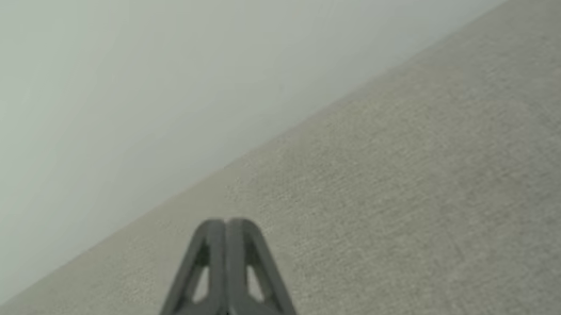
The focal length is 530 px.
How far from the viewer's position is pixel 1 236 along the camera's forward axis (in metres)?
0.727

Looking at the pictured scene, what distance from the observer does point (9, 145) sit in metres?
0.661

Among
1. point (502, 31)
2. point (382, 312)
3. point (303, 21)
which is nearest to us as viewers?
point (382, 312)

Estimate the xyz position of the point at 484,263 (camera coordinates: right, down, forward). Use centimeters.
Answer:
(8.6, 4.5, 22.9)

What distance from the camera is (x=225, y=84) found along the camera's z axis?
639mm

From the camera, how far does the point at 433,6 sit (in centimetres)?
61.6

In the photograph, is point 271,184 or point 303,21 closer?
point 271,184

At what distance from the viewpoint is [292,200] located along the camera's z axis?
35.3cm

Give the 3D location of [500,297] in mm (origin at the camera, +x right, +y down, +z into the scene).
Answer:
(86, 56, 212)

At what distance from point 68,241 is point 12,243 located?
89mm

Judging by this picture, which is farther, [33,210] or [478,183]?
[33,210]

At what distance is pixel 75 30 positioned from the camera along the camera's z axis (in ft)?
1.972

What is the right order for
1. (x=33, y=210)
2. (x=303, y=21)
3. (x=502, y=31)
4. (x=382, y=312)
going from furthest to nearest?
(x=33, y=210) → (x=303, y=21) → (x=502, y=31) → (x=382, y=312)

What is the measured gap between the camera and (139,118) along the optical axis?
2.144ft

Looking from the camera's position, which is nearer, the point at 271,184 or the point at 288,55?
the point at 271,184

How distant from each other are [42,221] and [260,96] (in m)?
0.366

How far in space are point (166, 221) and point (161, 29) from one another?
25.8cm

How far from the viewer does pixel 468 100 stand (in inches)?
13.13

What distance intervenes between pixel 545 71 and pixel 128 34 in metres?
0.449

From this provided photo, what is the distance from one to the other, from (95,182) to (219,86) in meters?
0.219

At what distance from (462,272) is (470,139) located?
9.5 centimetres

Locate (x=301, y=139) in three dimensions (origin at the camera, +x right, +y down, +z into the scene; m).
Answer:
(0.015, -0.014, 0.426)

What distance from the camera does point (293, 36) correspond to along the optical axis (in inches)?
24.42
